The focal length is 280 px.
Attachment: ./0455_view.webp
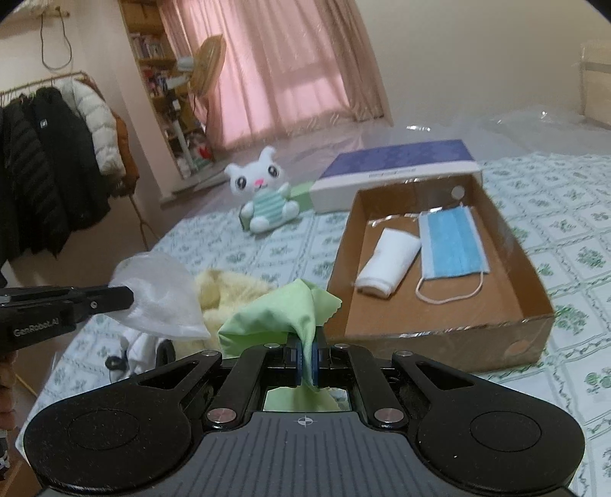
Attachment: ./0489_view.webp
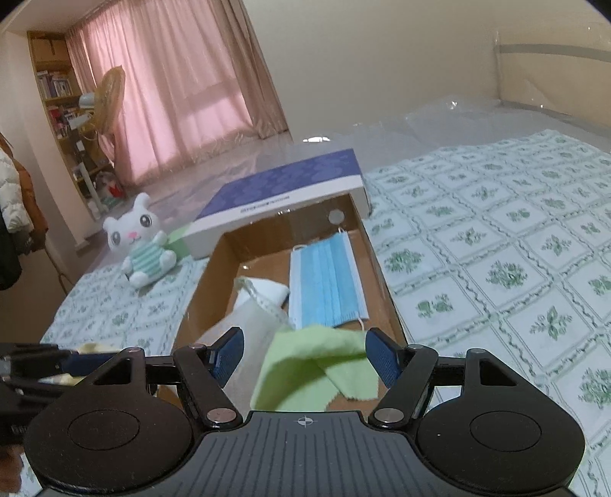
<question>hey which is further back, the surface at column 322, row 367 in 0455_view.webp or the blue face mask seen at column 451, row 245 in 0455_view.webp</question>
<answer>the blue face mask seen at column 451, row 245 in 0455_view.webp</answer>
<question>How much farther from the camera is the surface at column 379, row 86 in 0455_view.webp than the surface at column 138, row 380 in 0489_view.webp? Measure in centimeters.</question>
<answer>127.4 cm</answer>
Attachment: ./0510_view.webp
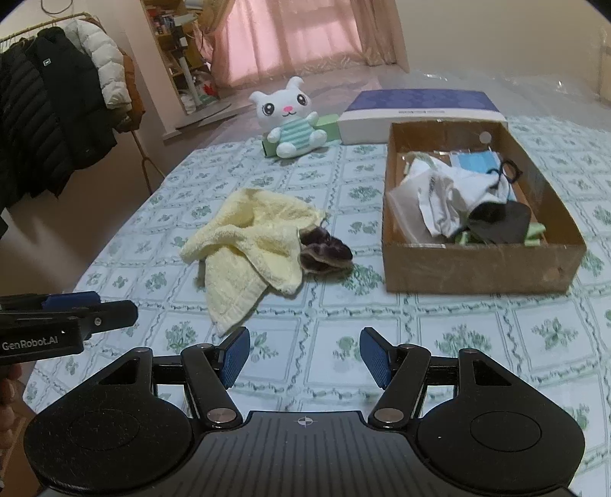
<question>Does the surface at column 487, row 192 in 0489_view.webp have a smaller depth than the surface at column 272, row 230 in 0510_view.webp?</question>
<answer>no</answer>
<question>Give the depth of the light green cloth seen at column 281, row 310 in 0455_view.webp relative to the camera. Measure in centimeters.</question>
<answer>12.9 cm</answer>
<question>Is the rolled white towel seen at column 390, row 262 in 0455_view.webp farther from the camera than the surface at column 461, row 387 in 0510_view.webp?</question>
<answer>yes</answer>
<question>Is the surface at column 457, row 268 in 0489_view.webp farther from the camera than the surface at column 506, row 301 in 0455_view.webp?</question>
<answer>yes</answer>
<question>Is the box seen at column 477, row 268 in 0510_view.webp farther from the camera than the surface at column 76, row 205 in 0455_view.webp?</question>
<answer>no</answer>
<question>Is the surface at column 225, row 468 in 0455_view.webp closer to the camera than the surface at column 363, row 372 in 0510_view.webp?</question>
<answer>yes</answer>
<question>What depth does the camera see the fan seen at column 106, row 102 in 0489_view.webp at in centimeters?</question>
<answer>116.7 cm</answer>
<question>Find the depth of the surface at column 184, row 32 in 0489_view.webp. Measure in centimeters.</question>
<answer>137.9 cm</answer>
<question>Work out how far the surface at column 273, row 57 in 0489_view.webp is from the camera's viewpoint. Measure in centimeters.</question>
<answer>101.0 cm</answer>
